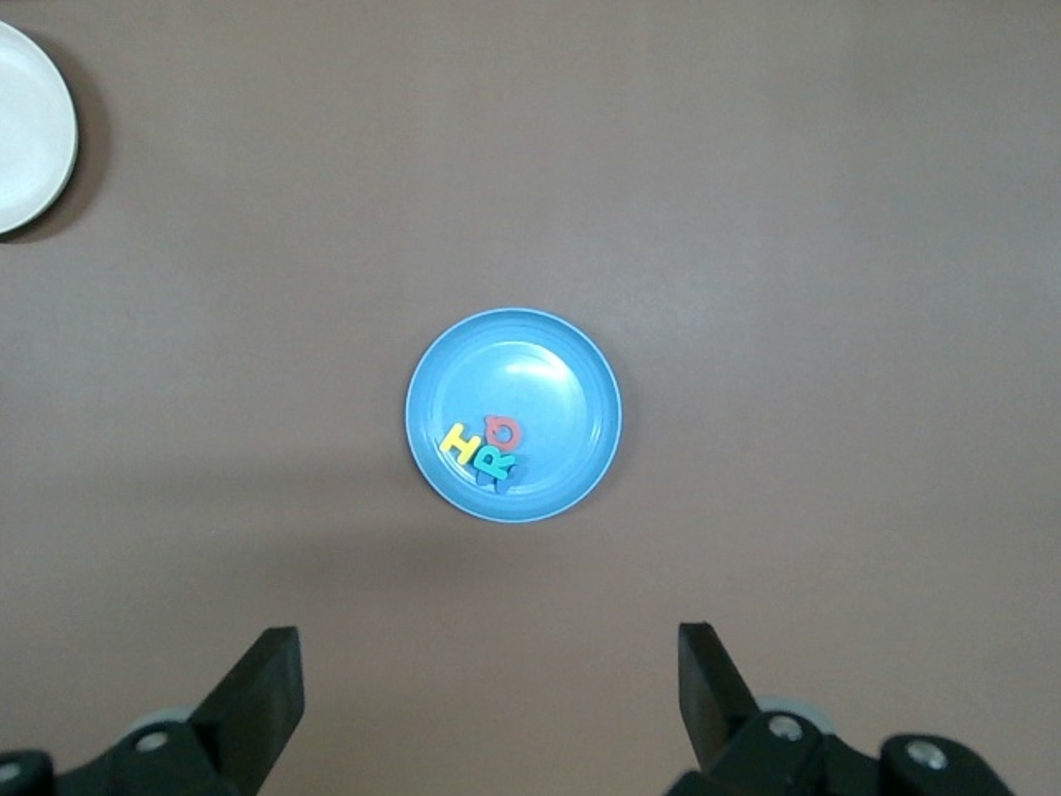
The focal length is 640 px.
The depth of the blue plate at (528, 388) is 23.8 in.
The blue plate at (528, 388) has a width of 7.7 in.
